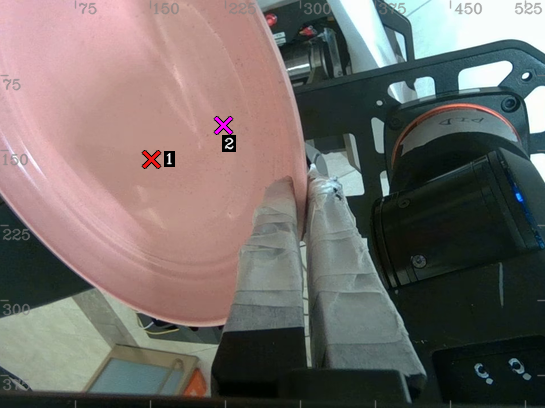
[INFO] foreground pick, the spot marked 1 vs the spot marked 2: spot marked 2
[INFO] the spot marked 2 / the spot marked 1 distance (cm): 6
